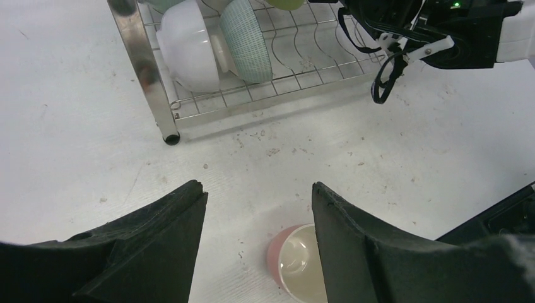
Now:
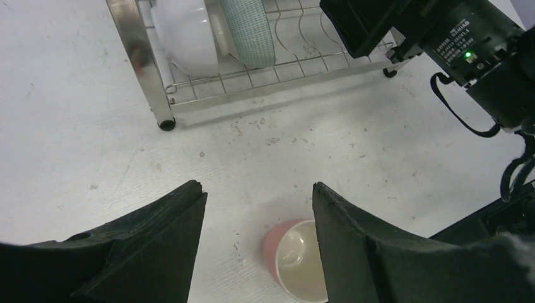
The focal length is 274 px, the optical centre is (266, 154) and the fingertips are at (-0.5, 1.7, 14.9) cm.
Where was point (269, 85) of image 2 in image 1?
[267, 98]
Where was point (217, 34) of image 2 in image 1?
[218, 53]
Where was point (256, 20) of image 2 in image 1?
[253, 39]
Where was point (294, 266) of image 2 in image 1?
[298, 273]
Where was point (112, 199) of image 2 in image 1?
[120, 211]
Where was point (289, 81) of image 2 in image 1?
[286, 94]
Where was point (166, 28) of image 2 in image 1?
[170, 49]
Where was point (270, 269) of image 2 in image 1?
[275, 276]
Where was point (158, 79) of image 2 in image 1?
[163, 96]
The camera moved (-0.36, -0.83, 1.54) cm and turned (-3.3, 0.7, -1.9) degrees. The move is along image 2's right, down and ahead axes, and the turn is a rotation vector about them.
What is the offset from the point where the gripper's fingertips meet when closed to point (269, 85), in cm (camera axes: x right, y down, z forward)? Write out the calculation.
In image 1: (267, 98)
Lens distortion: small
Without the rotation = (267, 98) rotated by (3.3, -0.7, 1.9) degrees = (266, 81)
Disparity in y = 81 - 85 = -4 px, too small to triangulate
Depth ~ 38.3 cm
Right of the camera = (x - centre x) * depth / focal length = (269 - 266) * 38.3 / 274 = 0.4 cm
Down from the camera = (y - centre y) * depth / focal length = (85 - 154) * 38.3 / 274 = -9.6 cm
Offset = (right, down, depth) - fingertips = (0.4, -9.6, 38.3) - (-0.5, 1.7, 14.9) = (0.9, -11.3, 23.4) cm
Between the fingers? no
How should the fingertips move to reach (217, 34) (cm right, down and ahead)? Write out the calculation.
In image 1: (218, 53)
Lens distortion: small
Without the rotation = (218, 53) rotated by (3.3, -0.7, 1.9) degrees = (217, 33)
Disparity in y = 33 - 34 = -1 px, too small to triangulate
Depth ~ 31.6 cm
Right of the camera ~ -5.6 cm
Down from the camera ~ -14.0 cm
Offset = (right, down, depth) - fingertips = (-5.6, -14.0, 31.6) - (-0.5, 1.7, 14.9) = (-5.1, -15.7, 16.7) cm
Between the fingers? no
